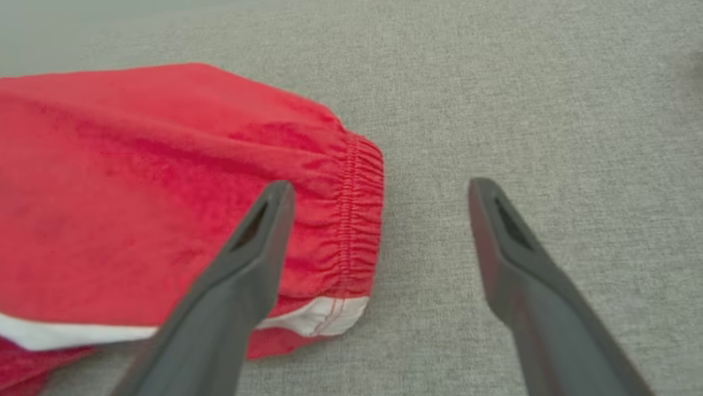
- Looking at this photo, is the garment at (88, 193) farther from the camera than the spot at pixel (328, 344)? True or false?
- false
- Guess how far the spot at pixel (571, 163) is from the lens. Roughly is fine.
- 20cm
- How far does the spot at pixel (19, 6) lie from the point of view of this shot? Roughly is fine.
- 69cm
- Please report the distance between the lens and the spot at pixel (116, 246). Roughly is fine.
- 14cm
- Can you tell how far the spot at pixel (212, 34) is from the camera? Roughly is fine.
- 33cm
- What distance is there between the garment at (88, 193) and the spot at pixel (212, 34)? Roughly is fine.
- 23cm
